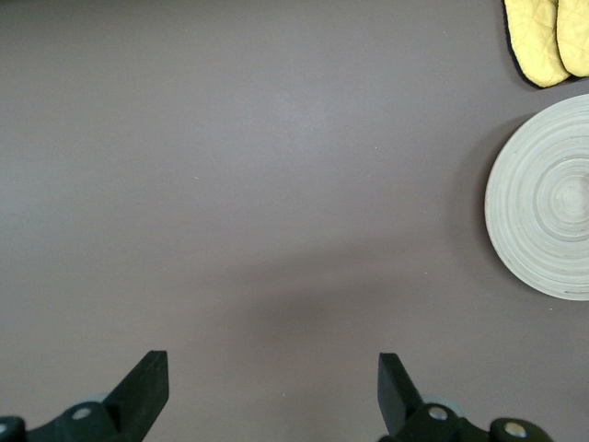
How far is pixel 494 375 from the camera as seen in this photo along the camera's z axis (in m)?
0.585

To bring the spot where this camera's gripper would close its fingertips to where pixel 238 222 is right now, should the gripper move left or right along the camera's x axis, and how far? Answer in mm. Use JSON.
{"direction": "left", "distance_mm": 82}

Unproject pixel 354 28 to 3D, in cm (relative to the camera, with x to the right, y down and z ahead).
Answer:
(8.4, -28.9, 52.0)

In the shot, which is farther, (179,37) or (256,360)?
(256,360)

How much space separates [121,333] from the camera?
0.594 metres

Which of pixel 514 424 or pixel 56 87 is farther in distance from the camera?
pixel 56 87

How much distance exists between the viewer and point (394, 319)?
578 millimetres

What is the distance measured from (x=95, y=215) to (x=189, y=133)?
20.4cm

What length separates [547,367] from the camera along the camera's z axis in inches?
22.87

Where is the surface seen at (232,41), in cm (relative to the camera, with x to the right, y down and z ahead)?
(-9.7, -27.3, 52.8)

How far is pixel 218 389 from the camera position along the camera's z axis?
0.602 meters

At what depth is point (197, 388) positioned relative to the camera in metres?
0.603

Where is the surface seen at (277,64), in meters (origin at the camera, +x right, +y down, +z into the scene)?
(-0.030, -0.239, 0.530)

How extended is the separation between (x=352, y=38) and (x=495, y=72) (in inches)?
8.55

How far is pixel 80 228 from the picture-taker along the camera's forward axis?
22.54 inches

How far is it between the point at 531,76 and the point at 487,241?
0.815ft

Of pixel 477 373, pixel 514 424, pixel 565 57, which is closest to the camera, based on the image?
pixel 514 424

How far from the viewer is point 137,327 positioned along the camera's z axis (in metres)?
0.592

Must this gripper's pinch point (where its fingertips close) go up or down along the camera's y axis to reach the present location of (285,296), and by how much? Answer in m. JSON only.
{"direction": "down", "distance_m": 0.054}

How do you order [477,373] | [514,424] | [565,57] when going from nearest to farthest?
[514,424] < [565,57] < [477,373]

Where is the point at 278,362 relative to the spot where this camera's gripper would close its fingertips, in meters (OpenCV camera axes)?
(-0.021, 0.166, 0.428)

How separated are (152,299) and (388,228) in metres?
0.400

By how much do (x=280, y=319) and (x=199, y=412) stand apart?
0.724 feet

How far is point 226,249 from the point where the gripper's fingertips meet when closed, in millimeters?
418

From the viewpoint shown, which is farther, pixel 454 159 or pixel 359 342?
pixel 359 342

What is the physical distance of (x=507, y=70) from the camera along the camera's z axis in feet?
1.714

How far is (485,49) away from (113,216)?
2.045 feet
